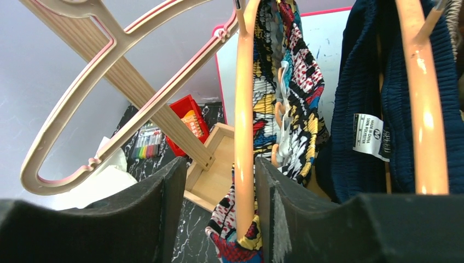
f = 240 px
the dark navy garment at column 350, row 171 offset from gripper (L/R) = 119mm to the right.
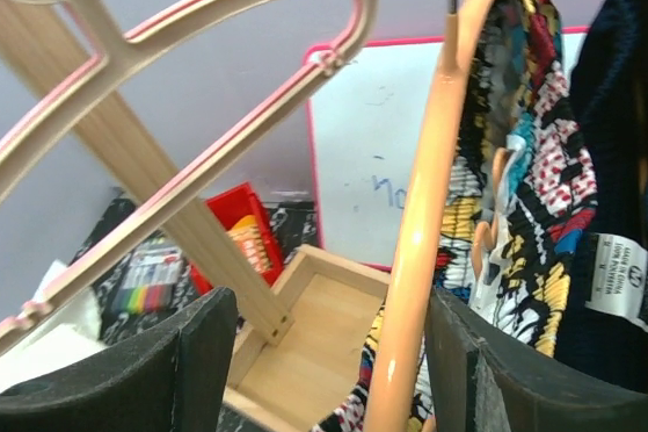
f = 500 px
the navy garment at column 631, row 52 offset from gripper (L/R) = 123mm to the right.
